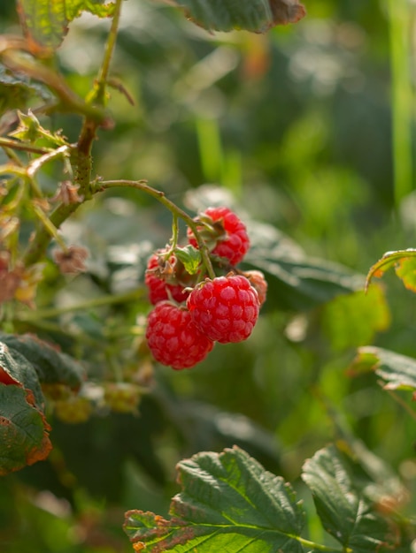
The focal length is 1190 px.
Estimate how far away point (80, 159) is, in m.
0.288
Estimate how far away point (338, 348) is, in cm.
42.9
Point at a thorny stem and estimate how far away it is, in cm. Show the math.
Pixel: (171, 208)
Edges: (104, 180), (214, 272)
Size in pixels = √((214 - 104)² + (272 - 180)²) = 143 px
True size ≈ 3.5 cm
Depth = focal length · true size / size in pixels = 1190 · 3.5 / 143 = 29.1 cm
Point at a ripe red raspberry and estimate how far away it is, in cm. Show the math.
Pixel: (225, 308)
Edges: (188, 299), (258, 316)
Size in pixels = √((258 - 188)² + (316 - 299)²) = 72 px
True size ≈ 1.8 cm
Depth = focal length · true size / size in pixels = 1190 · 1.8 / 72 = 29.8 cm
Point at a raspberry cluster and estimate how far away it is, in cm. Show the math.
Pixel: (199, 293)
Edges: (173, 367), (233, 212)
Size in pixels = √((233 - 173)² + (367 - 212)²) = 166 px
True size ≈ 4.3 cm
Depth = focal length · true size / size in pixels = 1190 · 4.3 / 166 = 30.8 cm
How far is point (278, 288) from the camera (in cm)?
37.9
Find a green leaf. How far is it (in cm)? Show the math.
Pixel: (223, 511)
Edges: (126, 519), (299, 503)
Size in pixels = √((299 - 126)² + (519 - 503)²) = 174 px
True size ≈ 4.5 cm
Depth = focal length · true size / size in pixels = 1190 · 4.5 / 174 = 30.8 cm
